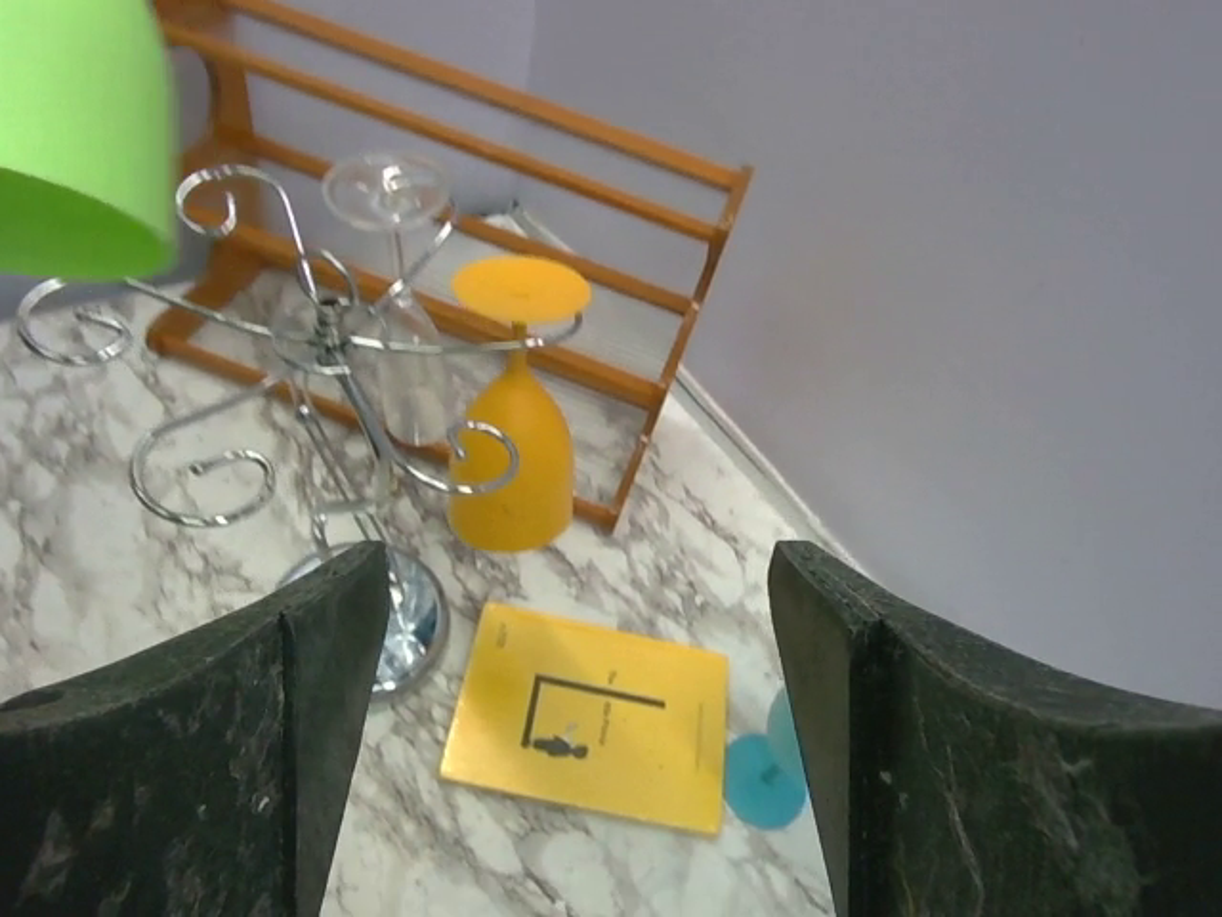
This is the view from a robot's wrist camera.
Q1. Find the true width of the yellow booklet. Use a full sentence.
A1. To fit around the yellow booklet, the fingers should spread 5.6 inches.

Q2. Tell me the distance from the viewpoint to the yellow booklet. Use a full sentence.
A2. The distance from the camera to the yellow booklet is 23.4 inches.

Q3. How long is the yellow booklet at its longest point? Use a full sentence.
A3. From one end to the other, the yellow booklet is roughly 8.4 inches.

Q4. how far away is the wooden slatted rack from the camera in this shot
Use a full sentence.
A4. The depth of the wooden slatted rack is 28.8 inches.

